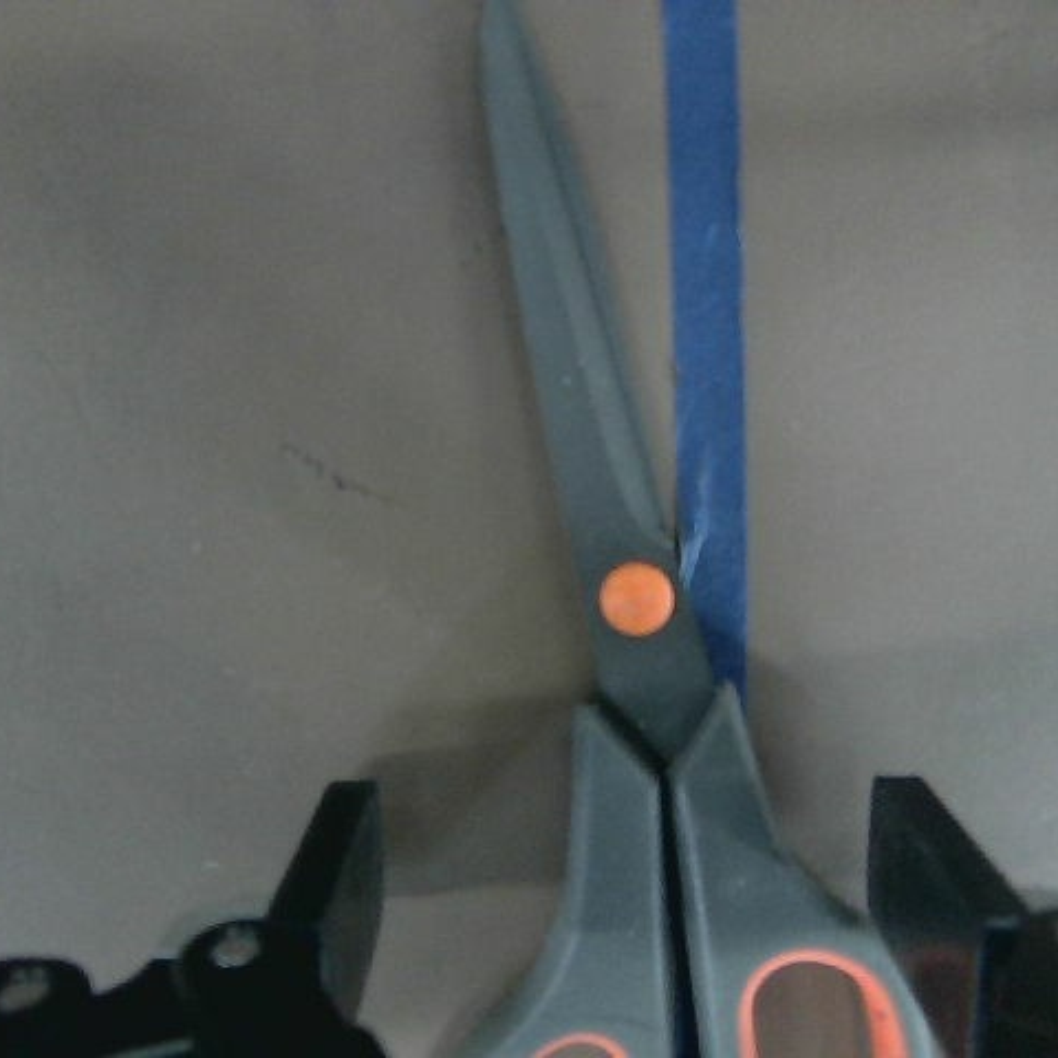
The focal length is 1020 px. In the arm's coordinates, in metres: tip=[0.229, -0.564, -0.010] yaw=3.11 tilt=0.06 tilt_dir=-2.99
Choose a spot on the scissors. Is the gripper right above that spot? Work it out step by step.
Scissors: pixel (691, 904)
Going straight down, the gripper lands at: (620, 897)
Error right in the picture ≈ 0.008 m
Error up in the picture ≈ 0.006 m
Picture right, in the arm's axes = (cos(yaw), sin(yaw)) = (cos(3.11), sin(3.11)) = (-1.000, 0.032)
Picture up, in the arm's axes = (-sin(yaw), cos(yaw)) = (-0.032, -1.000)
Move = error right * picture right + error up * picture up = 0.008 * (-1.000, 0.032) + 0.006 * (-0.032, -1.000) = (-0.008, -0.006) m
Target = tip + move = (0.229, -0.564) + (-0.008, -0.006) = (0.221, -0.570) m
Length of the move = sqrt((-0.008)^2 + (-0.006)^2) = 0.010 m
Lined up (within 0.02 m)? 0.010 < 0.02, so yes
